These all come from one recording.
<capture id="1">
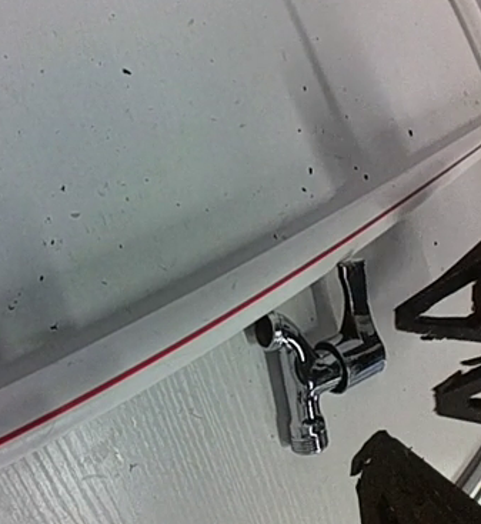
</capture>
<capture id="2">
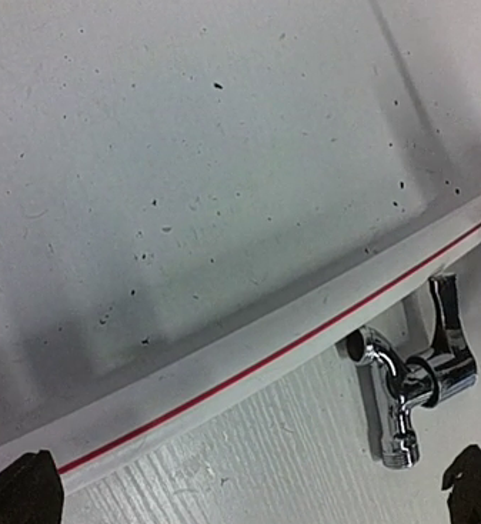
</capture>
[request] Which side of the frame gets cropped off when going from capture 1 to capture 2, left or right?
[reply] right
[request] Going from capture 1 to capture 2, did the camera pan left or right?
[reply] left
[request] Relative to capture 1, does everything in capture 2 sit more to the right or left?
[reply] right
